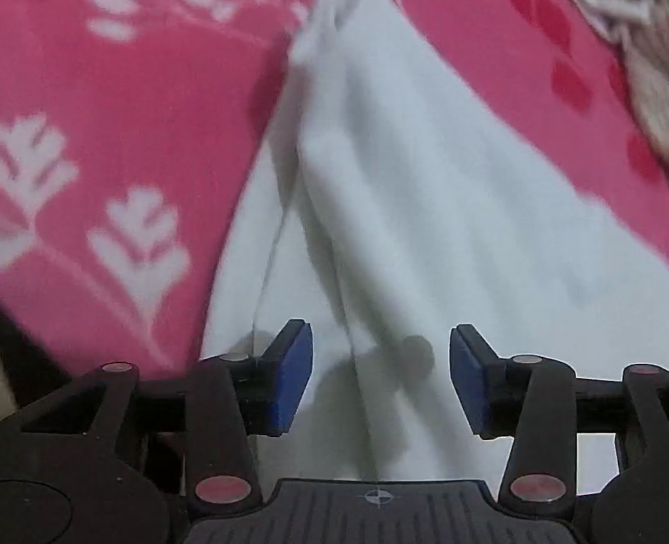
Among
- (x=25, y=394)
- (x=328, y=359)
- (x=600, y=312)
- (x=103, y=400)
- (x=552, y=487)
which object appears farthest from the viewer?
(x=600, y=312)

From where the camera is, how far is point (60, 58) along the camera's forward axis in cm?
18.2

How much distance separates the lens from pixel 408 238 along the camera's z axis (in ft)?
0.629

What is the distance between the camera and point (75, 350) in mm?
169

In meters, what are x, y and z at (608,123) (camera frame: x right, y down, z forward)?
(0.212, -0.112, 0.361)

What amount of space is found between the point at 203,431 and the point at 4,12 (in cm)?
20.0

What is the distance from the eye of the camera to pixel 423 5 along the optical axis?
28.8 cm

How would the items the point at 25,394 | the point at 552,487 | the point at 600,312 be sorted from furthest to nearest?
the point at 600,312
the point at 25,394
the point at 552,487

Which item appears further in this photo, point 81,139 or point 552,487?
point 81,139

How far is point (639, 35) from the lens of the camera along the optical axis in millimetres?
372

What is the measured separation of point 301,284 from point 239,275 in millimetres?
24

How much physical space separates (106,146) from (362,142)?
98 millimetres

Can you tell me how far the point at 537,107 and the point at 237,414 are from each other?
0.309 metres

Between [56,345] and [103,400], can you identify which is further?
[56,345]

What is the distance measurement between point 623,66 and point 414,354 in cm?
37.9

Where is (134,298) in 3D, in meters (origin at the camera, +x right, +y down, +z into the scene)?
(-0.072, 0.011, 0.182)

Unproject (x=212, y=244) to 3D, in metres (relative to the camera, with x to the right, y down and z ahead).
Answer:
(-0.046, -0.010, 0.198)

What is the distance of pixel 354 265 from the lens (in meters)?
0.193

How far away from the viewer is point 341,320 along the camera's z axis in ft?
0.662

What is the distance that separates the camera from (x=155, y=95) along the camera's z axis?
198mm

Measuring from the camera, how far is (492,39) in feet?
1.030

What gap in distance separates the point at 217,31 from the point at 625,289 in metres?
0.266

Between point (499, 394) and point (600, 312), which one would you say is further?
point (600, 312)
